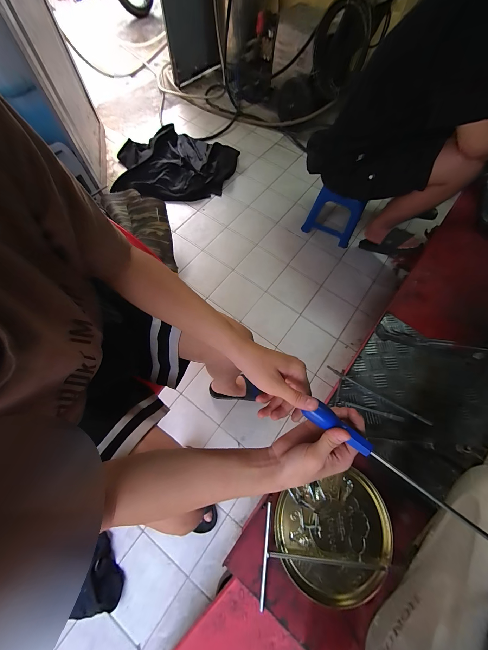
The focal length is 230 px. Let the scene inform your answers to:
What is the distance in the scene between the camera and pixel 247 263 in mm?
1199

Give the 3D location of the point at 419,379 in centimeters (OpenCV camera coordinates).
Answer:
(50.5, 15.8, 67.5)

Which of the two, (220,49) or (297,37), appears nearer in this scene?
(297,37)

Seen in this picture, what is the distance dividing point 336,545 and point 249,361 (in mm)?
537

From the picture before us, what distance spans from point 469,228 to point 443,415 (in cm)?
72.6

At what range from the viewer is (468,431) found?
626 mm

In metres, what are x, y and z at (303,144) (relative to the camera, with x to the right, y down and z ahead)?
(0.409, -1.231, 1.604)

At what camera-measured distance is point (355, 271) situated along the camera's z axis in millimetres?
1216

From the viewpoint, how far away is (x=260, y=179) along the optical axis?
4.731ft

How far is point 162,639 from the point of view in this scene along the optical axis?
0.679 metres

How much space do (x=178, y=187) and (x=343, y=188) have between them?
2.904 feet

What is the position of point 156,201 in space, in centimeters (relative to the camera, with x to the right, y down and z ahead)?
(-39.3, -55.7, 105.9)

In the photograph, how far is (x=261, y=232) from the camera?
127.3cm

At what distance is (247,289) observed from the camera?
1.146m

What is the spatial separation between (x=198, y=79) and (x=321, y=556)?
283.9cm

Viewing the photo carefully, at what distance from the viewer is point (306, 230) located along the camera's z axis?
4.205ft

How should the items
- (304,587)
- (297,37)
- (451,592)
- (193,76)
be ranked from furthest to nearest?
(193,76) > (297,37) > (304,587) > (451,592)

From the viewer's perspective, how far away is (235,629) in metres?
0.607

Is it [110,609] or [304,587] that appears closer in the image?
[304,587]

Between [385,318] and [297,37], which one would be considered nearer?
[385,318]

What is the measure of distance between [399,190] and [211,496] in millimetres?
1139

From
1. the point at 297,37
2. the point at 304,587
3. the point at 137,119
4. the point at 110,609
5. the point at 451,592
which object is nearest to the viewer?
the point at 451,592

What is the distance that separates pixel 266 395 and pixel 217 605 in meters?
0.708
